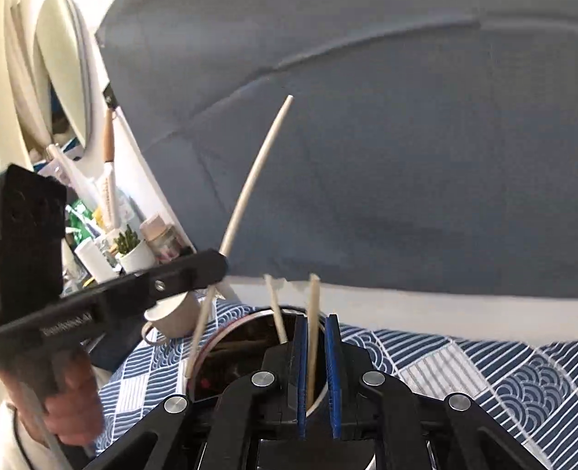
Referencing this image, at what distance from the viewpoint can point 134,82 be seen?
39.6cm

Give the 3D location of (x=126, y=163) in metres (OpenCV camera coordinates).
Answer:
(-0.384, -0.173, 0.575)

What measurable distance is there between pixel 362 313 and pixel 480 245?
19.5 cm

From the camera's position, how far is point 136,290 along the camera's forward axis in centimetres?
12.2

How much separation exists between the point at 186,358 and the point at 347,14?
1.636ft

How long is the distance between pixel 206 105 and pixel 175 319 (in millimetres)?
333

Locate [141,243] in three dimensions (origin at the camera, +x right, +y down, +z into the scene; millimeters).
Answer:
(-323, 15, 560)

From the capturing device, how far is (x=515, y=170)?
19.0 centimetres

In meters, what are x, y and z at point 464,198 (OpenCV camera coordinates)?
(0.172, -0.038, 0.239)

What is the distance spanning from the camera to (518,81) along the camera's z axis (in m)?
0.15

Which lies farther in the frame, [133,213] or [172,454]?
[133,213]

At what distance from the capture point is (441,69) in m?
0.18

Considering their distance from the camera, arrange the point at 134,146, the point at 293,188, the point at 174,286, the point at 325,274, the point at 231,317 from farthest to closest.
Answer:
1. the point at 134,146
2. the point at 231,317
3. the point at 325,274
4. the point at 293,188
5. the point at 174,286

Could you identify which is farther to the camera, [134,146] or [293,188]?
[134,146]

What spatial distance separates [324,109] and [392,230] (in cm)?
15.5

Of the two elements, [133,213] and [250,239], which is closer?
[250,239]

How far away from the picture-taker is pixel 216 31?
0.27m

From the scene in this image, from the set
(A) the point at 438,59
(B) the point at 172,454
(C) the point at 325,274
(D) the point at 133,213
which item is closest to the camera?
(B) the point at 172,454

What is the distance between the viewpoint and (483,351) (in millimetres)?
236

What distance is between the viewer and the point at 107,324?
105 mm

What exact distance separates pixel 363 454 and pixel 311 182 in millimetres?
291

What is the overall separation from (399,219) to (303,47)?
0.687ft

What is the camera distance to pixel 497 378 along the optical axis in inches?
7.94
